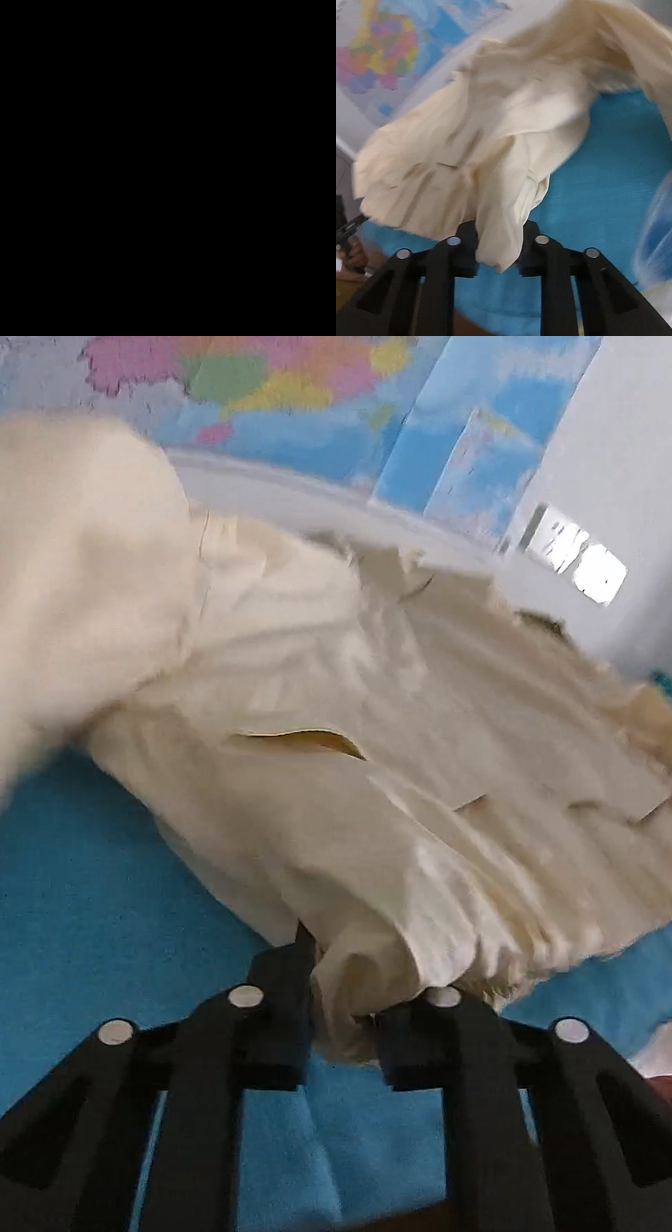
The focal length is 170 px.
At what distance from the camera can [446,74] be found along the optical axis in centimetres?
49.1

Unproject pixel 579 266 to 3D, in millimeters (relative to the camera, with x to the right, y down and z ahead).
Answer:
(36, 46, 64)

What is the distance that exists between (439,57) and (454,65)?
6.4 cm

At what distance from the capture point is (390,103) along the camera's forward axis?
61.7 centimetres

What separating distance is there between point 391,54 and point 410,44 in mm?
105

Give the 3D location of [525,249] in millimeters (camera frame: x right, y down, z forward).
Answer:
(11, 40, 77)

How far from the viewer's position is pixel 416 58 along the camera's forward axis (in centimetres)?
44.3

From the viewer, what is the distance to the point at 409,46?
40.2 cm

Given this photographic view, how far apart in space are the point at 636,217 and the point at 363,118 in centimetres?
120.7

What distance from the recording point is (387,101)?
24.23 inches

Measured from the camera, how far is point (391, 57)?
1.410 feet

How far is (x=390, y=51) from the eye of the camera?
0.408 metres

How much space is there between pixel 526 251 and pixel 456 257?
0.112ft

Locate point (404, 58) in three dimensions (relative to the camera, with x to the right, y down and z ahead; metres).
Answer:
(-0.360, -0.409, 0.439)

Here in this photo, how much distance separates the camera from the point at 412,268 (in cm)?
5.8

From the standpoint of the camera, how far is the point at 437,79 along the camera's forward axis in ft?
1.672
